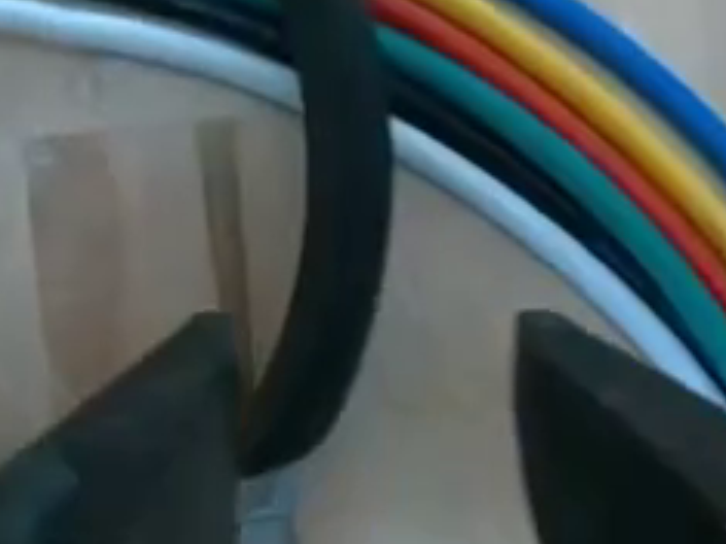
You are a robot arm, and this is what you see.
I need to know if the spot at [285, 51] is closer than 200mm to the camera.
Yep

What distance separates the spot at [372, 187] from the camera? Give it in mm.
120

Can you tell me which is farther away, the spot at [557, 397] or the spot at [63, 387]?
spot at [63, 387]

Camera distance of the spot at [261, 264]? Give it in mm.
126

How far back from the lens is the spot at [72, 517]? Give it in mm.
63

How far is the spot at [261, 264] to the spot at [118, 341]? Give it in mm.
20

